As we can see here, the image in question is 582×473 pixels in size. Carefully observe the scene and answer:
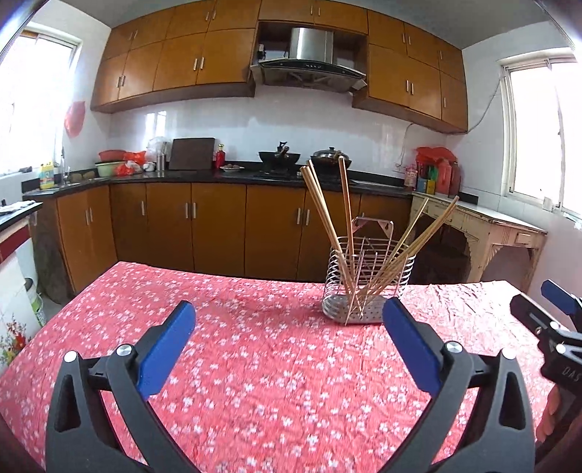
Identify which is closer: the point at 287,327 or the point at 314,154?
the point at 287,327

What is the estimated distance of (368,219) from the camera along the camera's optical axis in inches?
14.62

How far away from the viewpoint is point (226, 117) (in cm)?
174.3

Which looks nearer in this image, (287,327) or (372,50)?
(287,327)

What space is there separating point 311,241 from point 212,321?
123.0 centimetres

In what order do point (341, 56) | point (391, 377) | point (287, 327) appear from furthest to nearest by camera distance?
point (341, 56)
point (287, 327)
point (391, 377)

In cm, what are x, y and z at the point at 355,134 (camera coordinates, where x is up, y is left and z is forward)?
(92.0, -57.9, 183.7)

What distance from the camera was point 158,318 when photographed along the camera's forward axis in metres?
0.307

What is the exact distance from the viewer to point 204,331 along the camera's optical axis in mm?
303

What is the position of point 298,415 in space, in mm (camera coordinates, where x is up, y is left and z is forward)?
(-195, -9, 190)

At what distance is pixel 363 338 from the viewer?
1.052 ft

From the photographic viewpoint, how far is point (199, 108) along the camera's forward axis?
5.571 ft

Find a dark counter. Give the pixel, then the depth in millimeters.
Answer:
[202, 178], 1361 millimeters

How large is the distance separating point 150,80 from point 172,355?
6.815ft

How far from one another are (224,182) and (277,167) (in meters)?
0.415

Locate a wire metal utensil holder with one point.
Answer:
(368, 288)

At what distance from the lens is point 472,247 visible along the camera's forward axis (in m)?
0.815

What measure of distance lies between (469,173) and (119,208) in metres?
3.027

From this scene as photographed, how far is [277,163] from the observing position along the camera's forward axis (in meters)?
1.541
